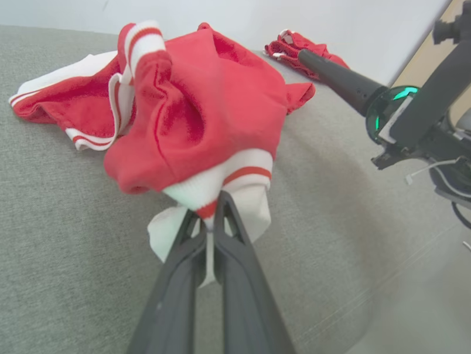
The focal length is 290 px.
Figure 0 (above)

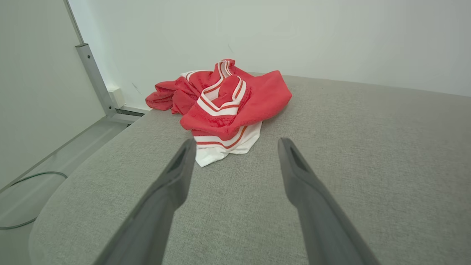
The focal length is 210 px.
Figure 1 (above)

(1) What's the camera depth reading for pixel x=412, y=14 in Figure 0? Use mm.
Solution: Approximately 1118 mm.
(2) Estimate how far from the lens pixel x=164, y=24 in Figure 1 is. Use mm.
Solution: Approximately 690 mm.
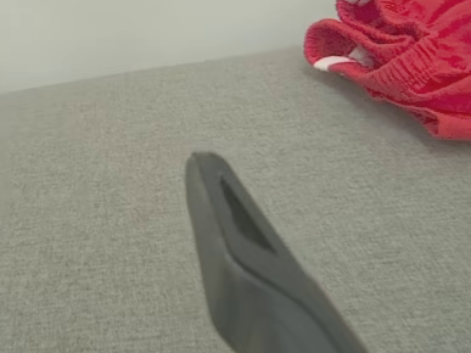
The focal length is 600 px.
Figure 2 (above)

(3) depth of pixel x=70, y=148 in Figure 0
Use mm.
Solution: Approximately 210 mm.
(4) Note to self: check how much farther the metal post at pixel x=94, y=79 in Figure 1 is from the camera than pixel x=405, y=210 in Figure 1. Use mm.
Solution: Approximately 595 mm.
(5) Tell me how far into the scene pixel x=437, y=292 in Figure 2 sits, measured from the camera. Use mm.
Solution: Approximately 242 mm.
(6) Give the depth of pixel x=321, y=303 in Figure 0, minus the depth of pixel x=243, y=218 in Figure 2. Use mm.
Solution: 117 mm.
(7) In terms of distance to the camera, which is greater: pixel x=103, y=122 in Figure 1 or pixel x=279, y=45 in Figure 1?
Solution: Pixel x=103, y=122 in Figure 1.
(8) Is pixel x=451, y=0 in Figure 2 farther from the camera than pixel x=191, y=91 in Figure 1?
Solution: Yep.
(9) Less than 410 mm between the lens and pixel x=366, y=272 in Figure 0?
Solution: Yep.
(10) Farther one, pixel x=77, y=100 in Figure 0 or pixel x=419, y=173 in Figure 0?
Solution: Pixel x=419, y=173 in Figure 0.
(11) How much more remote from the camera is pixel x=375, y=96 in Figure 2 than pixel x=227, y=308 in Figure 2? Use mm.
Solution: Approximately 256 mm.
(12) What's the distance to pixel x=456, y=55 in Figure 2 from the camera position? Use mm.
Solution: Approximately 327 mm.
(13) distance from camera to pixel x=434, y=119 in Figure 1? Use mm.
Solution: Approximately 292 mm.
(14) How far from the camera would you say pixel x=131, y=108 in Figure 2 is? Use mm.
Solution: Approximately 373 mm.
